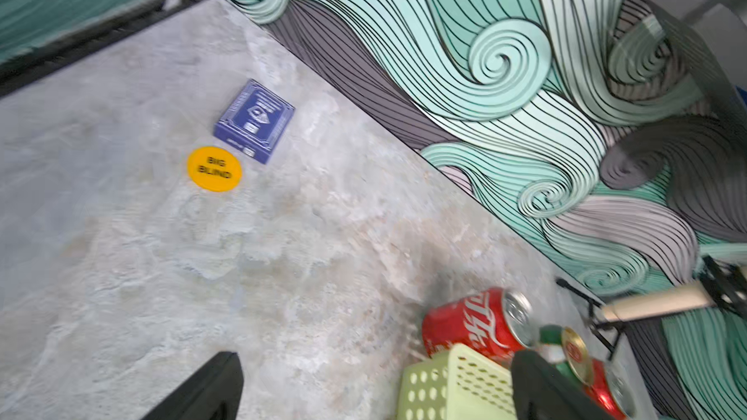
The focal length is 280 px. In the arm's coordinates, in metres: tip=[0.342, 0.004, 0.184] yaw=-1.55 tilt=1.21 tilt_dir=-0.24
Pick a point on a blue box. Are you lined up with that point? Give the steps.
Blue box: pixel (250, 127)
Where the gripper would land if lowered straight down: (242, 408)
Offset right in the image ≈ -0.063 m, after correcting for the viewing angle (in raw pixels, the point is right of the landing spot)
Offset up in the image ≈ 0.234 m
Image right, in the arm's axes = (cos(yaw), sin(yaw)) = (cos(-1.55), sin(-1.55)) = (0.021, -1.000)
Image up, in the arm's axes = (-sin(yaw), cos(yaw)) = (1.000, 0.021)
Move = offset right × image right + offset up × image up = -0.063 × (0.021, -1.000) + 0.234 × (1.000, 0.021) = (0.233, 0.068) m
Goal = tip + move = (0.342, 0.004) + (0.233, 0.068) = (0.575, 0.072) m
Length of the move = √(0.233² + 0.068²) = 0.243 m
Lined up (within 0.02 m)? 0.243 ≥ 0.02, so no
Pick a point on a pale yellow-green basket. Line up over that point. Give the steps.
Pale yellow-green basket: pixel (477, 390)
Where the gripper would land if lowered straight down: (242, 408)
Offset right in the image ≈ 0.236 m
Offset up in the image ≈ 0.022 m
Image right, in the arm's axes = (cos(yaw), sin(yaw)) = (cos(-1.55), sin(-1.55)) = (0.021, -1.000)
Image up, in the arm's axes = (-sin(yaw), cos(yaw)) = (1.000, 0.021)
Move = offset right × image right + offset up × image up = 0.236 × (0.021, -1.000) + 0.022 × (1.000, 0.021) = (0.027, -0.236) m
Goal = tip + move = (0.342, 0.004) + (0.027, -0.236) = (0.369, -0.232) m
Length of the move = √(0.027² + (-0.236)²) = 0.238 m
Lined up before the move (within 0.02 m)? 0.238 ≥ 0.02, so no
